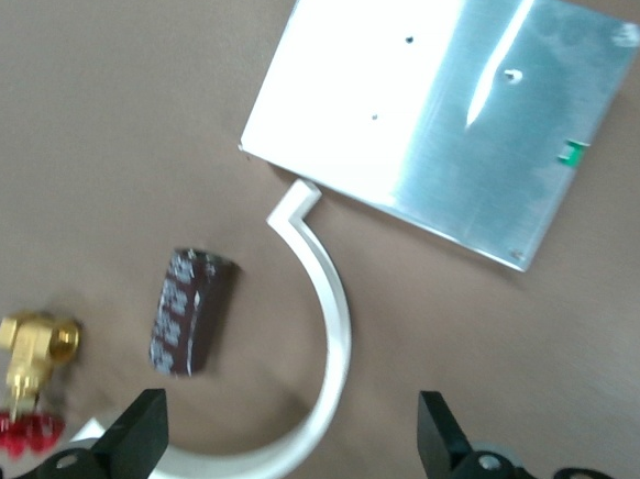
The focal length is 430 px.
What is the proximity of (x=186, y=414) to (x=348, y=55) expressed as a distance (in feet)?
0.683

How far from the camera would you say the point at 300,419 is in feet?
0.746

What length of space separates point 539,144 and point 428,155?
0.138ft

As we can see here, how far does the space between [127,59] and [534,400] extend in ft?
0.919

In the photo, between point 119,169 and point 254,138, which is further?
point 119,169

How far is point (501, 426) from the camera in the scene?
20.7cm

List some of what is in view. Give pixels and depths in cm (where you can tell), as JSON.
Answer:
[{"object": "brass valve", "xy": [35, 348], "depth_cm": 23.4}, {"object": "ring", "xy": [338, 349]}, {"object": "plate", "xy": [437, 129], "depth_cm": 17.2}, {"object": "electrolytic capacitor", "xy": [189, 312], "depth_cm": 21.1}]

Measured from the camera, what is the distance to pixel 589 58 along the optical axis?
0.160 meters

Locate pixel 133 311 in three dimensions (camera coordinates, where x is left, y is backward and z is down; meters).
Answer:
(0.108, -0.246, 0.042)

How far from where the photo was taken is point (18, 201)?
25.7 cm

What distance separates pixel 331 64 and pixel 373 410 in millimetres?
169

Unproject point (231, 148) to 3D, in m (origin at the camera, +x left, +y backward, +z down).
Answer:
(0.047, -0.230, -0.049)

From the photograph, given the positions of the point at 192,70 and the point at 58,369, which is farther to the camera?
the point at 58,369

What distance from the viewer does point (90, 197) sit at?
9.75 inches

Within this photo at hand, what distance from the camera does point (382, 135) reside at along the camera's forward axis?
177mm

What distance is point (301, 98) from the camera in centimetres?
18.2

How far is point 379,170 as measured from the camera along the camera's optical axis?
0.178m

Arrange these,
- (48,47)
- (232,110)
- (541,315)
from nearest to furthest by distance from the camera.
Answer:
(541,315), (232,110), (48,47)
